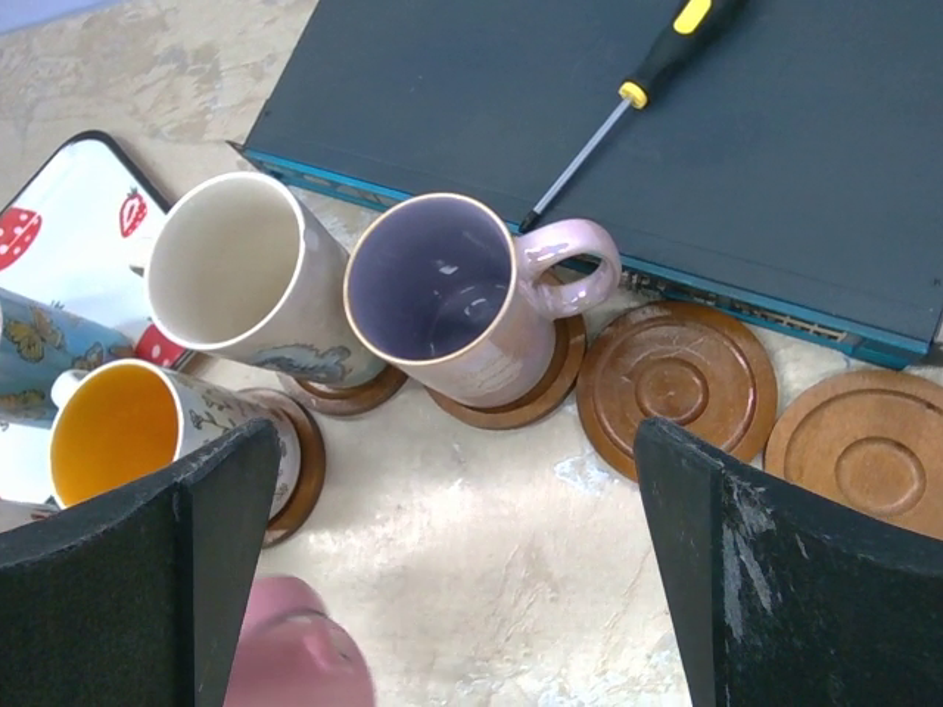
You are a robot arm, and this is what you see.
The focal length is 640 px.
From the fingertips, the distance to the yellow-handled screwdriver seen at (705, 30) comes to 32 centimeters.
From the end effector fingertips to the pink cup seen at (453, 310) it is 25 centimeters.
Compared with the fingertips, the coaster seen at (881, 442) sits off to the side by 22 centimeters right.
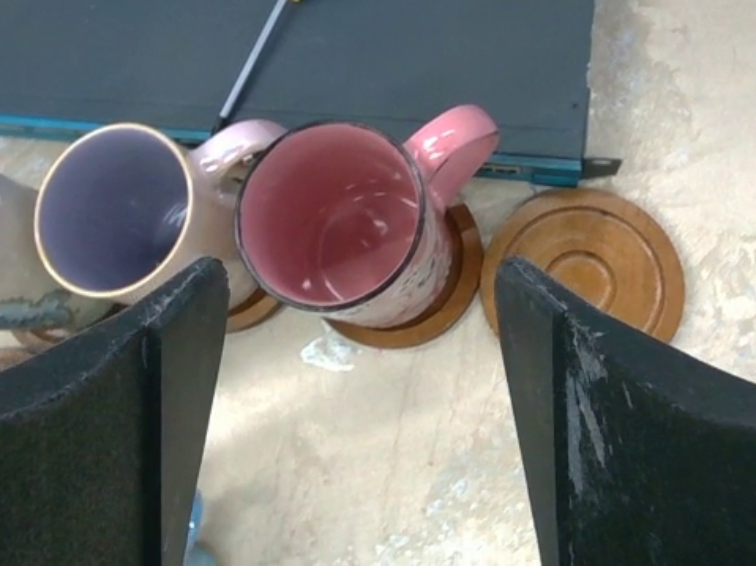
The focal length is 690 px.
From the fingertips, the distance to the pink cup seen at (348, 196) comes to 22 centimeters.
